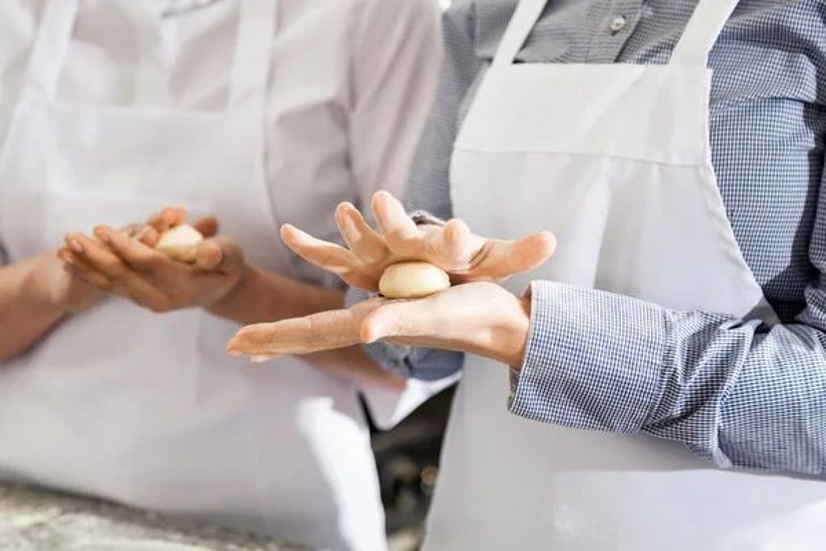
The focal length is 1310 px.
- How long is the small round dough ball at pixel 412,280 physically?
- Roughly 4.0 centimeters.
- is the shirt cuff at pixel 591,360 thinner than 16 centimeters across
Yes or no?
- Yes.
